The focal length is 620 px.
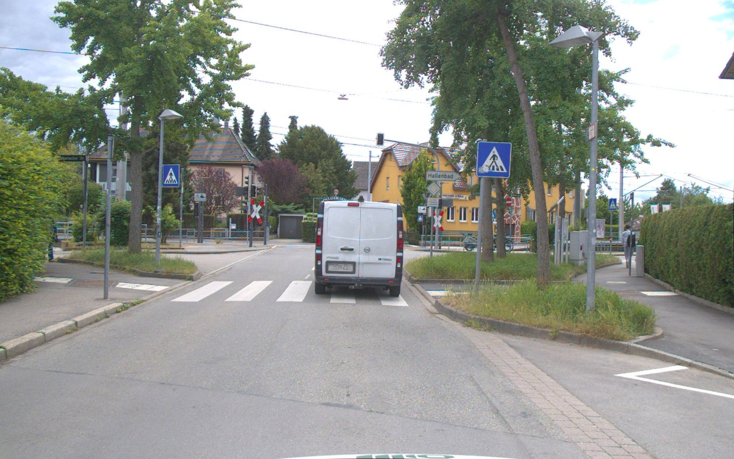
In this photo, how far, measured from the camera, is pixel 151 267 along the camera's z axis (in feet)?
53.7

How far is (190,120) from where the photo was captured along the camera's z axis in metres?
20.0

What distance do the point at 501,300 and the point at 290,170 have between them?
57.2 meters

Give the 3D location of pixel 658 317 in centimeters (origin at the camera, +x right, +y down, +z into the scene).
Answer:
(478, 146, 1032)

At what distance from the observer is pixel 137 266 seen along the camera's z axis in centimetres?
1698

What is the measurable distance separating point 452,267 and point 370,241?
463cm

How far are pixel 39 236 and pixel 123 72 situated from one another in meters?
7.21

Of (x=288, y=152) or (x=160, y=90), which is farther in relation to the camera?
(x=288, y=152)

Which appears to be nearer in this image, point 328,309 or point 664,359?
point 664,359

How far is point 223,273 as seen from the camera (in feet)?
59.3

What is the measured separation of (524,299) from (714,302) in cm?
460

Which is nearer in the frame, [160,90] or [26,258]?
[26,258]

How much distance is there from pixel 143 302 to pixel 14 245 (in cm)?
237

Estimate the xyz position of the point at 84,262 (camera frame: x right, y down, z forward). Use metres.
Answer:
(-8.57, 1.05, 18.34)

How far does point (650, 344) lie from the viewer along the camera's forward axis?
25.9 feet

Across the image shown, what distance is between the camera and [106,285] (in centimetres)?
1336

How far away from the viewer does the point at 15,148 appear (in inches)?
398

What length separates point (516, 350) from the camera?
7874mm

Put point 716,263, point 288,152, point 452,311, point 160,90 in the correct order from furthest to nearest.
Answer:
point 288,152, point 160,90, point 716,263, point 452,311

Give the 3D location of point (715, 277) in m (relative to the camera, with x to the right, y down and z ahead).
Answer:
(6.37, 0.92, 11.48)

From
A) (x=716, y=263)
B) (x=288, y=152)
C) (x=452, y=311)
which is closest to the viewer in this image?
(x=452, y=311)

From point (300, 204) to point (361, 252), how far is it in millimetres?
50982

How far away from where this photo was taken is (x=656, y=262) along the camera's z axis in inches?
661
